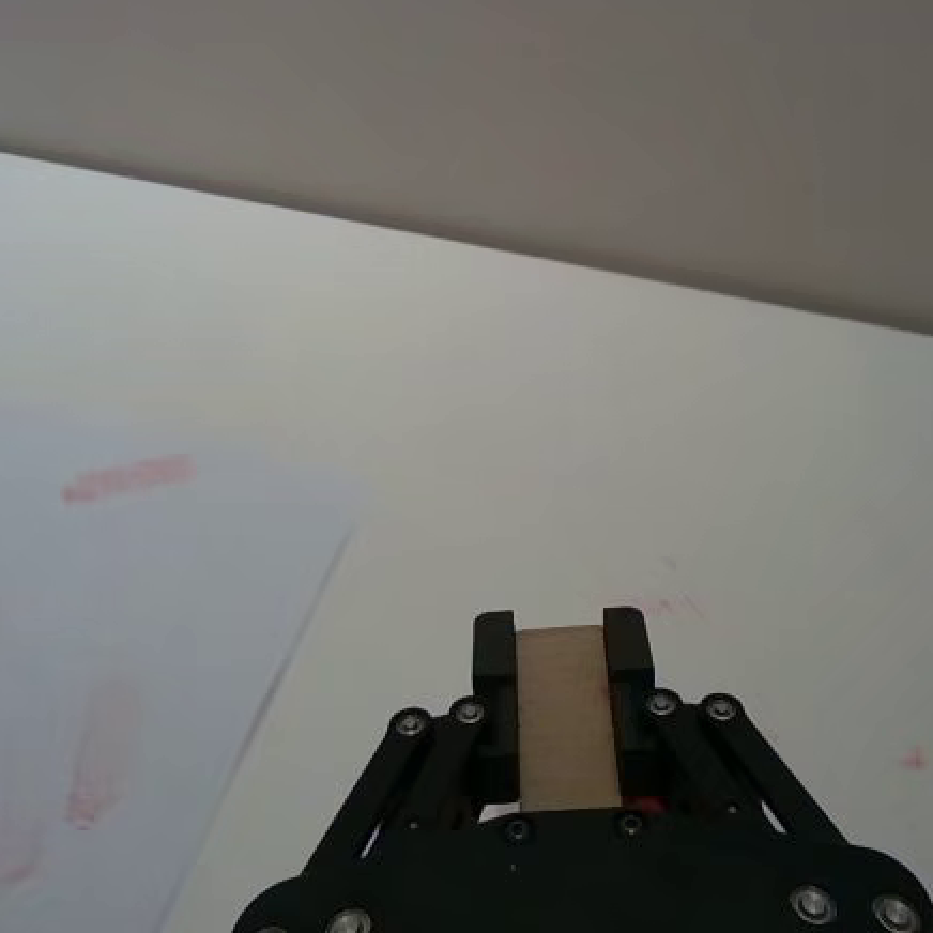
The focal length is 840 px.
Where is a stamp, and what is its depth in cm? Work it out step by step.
Location: (561, 715)
Edge pixels: (519, 720), (610, 715)
Span in pixels = √((610 - 519)² + (720 - 715)²) = 91 px
True span ≈ 1.6 cm
Distance = focal length · true span / span in pixels = 840 · 1.6 / 91 = 14.8 cm
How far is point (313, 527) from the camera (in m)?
0.281
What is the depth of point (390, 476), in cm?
30.1
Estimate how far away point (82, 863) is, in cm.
20.4
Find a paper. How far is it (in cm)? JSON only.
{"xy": [28, 636], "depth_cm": 24.3}
